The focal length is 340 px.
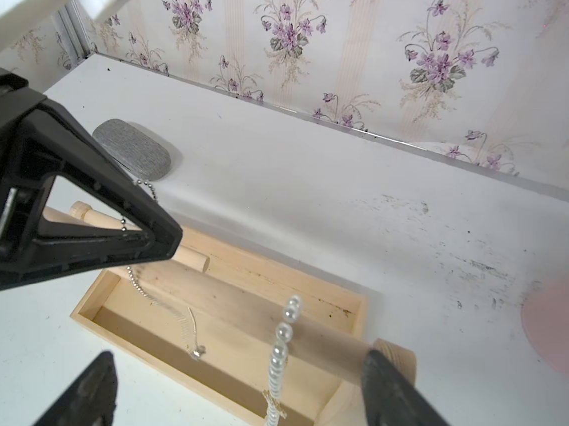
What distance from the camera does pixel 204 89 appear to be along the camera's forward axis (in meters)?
0.690

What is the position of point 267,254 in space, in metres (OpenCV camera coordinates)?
(-0.027, 0.050, 0.463)

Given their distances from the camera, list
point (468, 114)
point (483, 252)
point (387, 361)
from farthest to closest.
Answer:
point (468, 114), point (483, 252), point (387, 361)

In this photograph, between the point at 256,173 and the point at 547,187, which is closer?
the point at 256,173

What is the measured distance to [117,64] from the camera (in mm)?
690

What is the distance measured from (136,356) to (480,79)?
22.08 inches

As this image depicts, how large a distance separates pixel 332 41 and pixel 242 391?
0.481 meters

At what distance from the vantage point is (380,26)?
50.1 cm

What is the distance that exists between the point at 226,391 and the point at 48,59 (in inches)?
30.68

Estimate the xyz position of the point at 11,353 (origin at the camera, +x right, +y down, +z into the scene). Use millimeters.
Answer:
(-323, 155, 367)

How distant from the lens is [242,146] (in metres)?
0.569

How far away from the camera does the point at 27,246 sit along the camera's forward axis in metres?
0.117

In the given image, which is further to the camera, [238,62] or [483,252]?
[238,62]

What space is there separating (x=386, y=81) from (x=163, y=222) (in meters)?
0.507

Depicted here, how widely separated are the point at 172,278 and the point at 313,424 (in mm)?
263

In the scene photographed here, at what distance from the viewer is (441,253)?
48.3 centimetres

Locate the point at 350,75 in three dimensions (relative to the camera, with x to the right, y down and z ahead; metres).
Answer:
(0.106, -0.217, 0.571)

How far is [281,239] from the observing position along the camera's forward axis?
1.566ft

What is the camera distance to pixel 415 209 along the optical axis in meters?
0.519

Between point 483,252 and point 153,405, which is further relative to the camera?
point 483,252

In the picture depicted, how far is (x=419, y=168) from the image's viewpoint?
56.3 centimetres

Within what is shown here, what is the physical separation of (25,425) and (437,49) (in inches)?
26.27

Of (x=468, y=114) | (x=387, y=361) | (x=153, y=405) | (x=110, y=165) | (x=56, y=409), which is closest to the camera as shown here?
(x=56, y=409)
